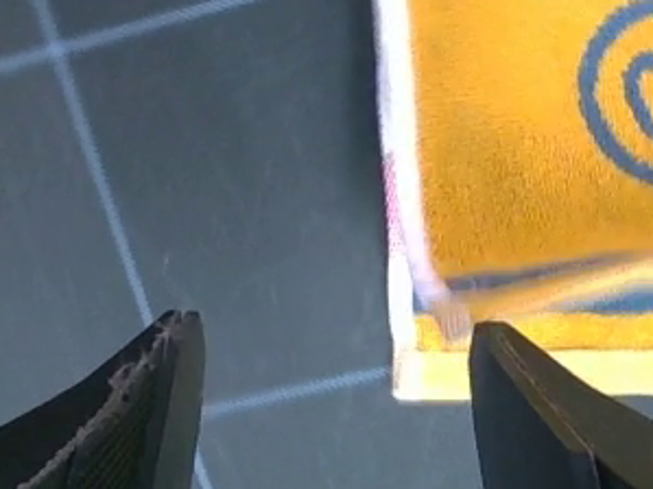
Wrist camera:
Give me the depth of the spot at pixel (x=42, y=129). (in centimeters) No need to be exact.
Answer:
I'd say 23 cm.
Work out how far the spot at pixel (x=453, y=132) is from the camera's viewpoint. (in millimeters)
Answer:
218 mm, roughly.
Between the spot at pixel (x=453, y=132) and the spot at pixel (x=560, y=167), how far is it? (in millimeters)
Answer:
Estimated: 29 mm.
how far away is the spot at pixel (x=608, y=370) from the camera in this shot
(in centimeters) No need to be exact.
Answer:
It's roughly 24 cm from the lens.
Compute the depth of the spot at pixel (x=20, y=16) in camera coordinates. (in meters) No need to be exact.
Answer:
Its depth is about 0.22 m.
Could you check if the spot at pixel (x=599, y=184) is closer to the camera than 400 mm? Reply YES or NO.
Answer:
YES
